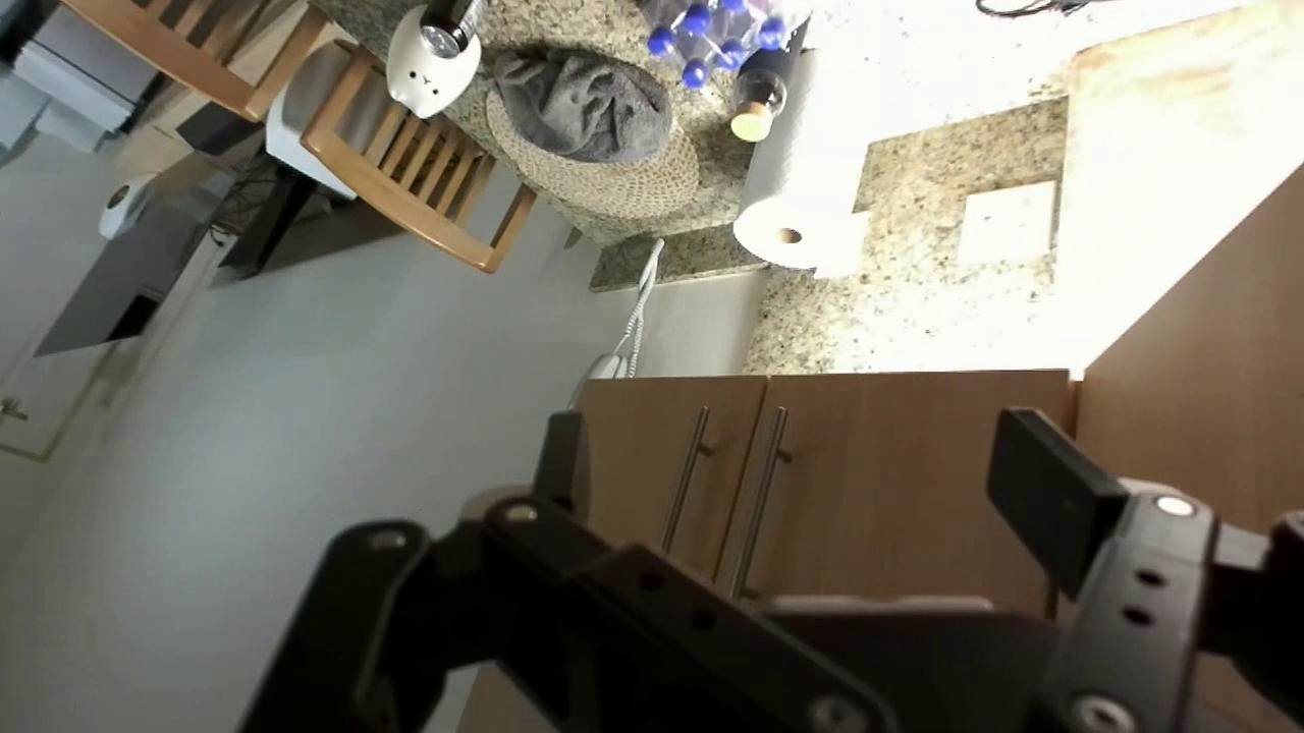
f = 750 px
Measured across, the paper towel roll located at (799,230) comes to 15 centimeters.
